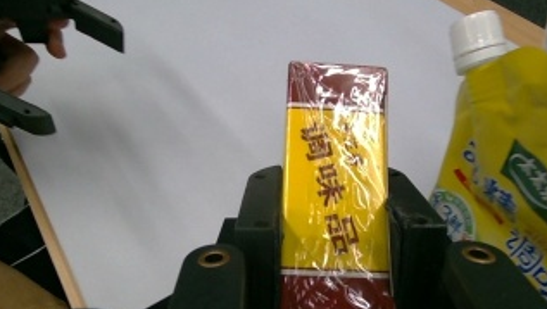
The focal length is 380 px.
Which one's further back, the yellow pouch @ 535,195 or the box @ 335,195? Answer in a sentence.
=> Checking the yellow pouch @ 535,195 against the box @ 335,195, the farther from the camera turns out to be the yellow pouch.
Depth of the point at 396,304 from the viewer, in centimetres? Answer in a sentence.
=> Measured from the camera, the point at 396,304 is 7.6 centimetres away.
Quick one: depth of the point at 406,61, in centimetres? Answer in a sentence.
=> The camera is separated from the point at 406,61 by 41.5 centimetres.
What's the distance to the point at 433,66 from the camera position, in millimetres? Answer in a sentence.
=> The range from the camera to the point at 433,66 is 407 millimetres.
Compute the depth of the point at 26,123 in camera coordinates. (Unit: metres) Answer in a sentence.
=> The point at 26,123 lies at roughly 0.229 metres from the camera.
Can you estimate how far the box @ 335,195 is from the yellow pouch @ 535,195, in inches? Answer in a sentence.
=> The yellow pouch @ 535,195 and the box @ 335,195 are 3.8 inches apart.
